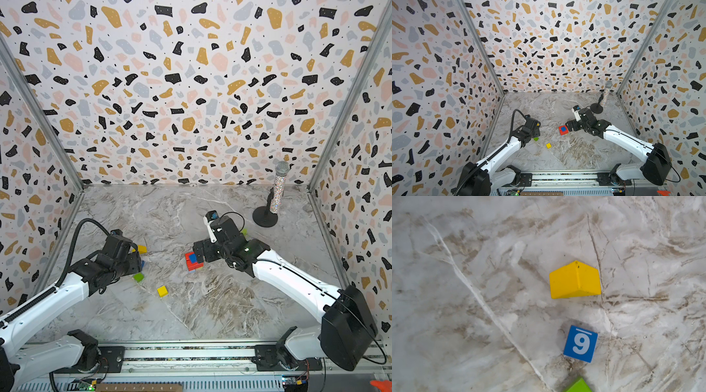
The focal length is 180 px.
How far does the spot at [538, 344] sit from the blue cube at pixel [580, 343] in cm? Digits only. 4.7
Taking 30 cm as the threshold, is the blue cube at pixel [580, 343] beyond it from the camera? nope
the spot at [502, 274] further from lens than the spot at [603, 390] yep
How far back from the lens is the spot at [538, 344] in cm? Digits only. 19.3
